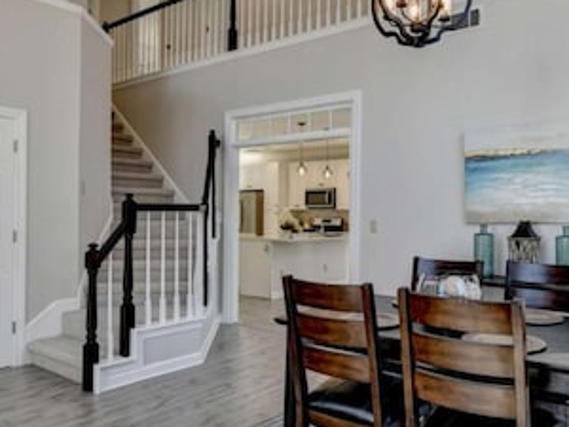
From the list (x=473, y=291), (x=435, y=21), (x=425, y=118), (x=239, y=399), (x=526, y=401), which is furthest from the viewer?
(x=425, y=118)

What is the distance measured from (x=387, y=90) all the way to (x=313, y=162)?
243 inches

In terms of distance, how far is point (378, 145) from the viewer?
15.9 ft

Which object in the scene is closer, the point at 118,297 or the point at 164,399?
the point at 164,399

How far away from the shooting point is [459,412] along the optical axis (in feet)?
6.67

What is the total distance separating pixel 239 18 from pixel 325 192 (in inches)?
161

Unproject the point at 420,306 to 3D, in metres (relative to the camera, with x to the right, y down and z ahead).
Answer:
(0.50, 0.34, 1.88)

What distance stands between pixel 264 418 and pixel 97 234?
121 inches

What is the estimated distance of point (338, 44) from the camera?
16.9 ft

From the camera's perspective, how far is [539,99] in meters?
3.84

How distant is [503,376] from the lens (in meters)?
1.71

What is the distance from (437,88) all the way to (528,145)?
96 cm

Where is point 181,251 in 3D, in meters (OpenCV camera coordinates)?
(-1.10, 0.42, 6.16)

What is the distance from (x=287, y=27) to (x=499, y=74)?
3.32m

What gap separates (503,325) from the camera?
65.9 inches

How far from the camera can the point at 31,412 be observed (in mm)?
3720

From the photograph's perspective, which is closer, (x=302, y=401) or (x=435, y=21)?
(x=302, y=401)

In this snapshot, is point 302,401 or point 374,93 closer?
point 302,401

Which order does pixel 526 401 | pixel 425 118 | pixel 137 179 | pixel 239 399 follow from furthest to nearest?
pixel 137 179, pixel 425 118, pixel 239 399, pixel 526 401

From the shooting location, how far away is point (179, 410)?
3.64m

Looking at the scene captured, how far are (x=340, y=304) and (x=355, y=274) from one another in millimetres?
2832

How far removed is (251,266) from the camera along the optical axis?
27.8 feet

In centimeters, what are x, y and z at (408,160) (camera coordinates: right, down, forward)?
(113, -47, 463)
